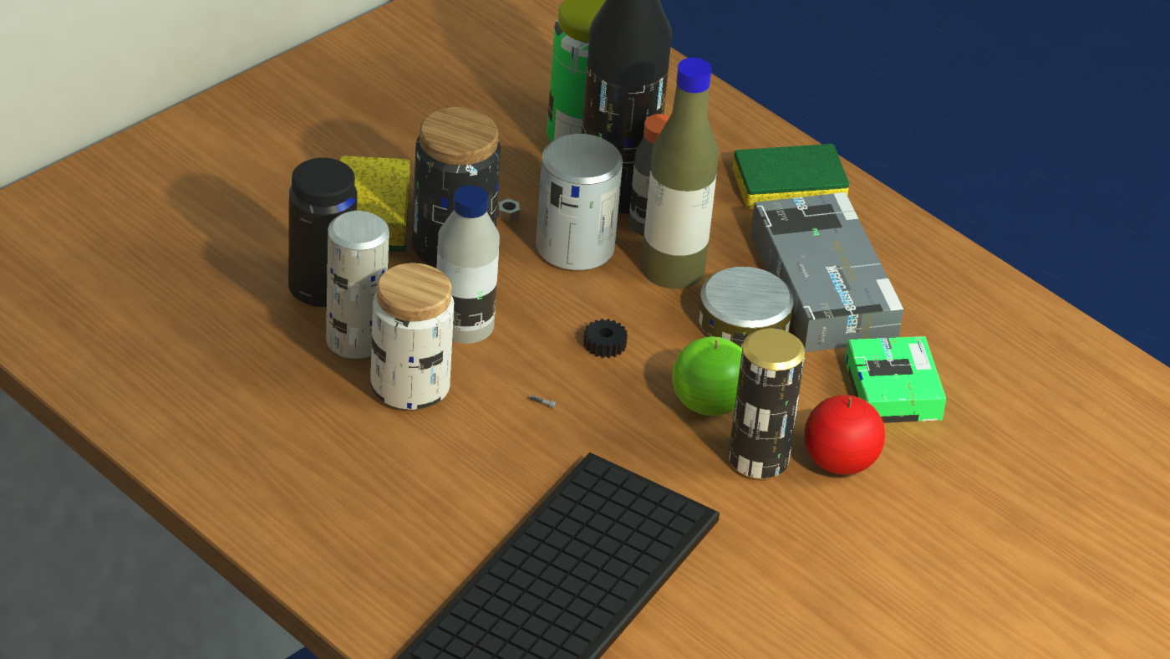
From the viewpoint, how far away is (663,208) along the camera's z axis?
115.17 inches

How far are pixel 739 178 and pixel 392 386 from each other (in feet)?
1.541

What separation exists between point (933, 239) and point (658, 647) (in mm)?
616

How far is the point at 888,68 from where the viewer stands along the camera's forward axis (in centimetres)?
480.7

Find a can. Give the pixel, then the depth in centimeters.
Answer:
(578,201), 293.3 centimeters

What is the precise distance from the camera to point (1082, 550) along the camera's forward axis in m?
2.751

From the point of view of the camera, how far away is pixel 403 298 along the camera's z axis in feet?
9.060

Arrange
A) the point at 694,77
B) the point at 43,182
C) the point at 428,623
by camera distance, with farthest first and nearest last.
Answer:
the point at 43,182 > the point at 694,77 > the point at 428,623

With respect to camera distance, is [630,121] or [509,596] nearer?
[509,596]

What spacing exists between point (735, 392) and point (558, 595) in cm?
28.0

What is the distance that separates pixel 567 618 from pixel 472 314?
1.205 ft

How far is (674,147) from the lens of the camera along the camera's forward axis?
113.64 inches

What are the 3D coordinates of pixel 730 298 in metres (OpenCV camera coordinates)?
(0.132, -0.028, 2.921)

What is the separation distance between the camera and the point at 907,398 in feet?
9.333

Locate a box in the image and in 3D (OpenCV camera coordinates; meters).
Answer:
(826, 270), at (0.222, -0.054, 2.953)

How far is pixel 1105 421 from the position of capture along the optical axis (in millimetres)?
2879

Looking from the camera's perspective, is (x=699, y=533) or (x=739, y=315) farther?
(x=739, y=315)

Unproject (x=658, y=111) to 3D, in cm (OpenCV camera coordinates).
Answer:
(6.9, -20.3, 300.3)

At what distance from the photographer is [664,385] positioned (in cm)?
287.7
